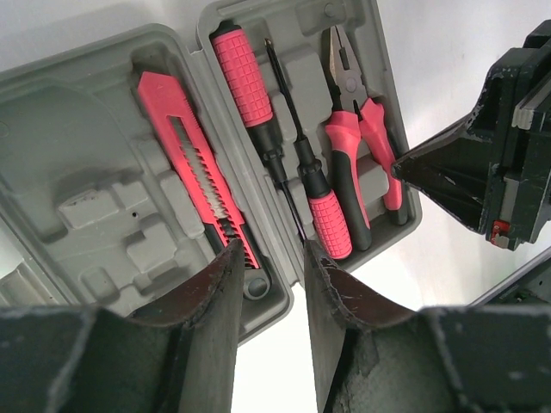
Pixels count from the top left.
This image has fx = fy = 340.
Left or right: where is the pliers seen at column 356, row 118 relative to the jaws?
right
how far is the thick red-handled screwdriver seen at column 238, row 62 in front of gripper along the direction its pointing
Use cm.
10.2
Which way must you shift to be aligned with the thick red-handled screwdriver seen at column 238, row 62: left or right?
left
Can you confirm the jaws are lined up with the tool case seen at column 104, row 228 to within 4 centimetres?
No.
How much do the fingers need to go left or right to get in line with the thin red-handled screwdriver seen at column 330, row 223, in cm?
right: 4.0
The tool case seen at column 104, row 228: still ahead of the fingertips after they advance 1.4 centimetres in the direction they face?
Yes.
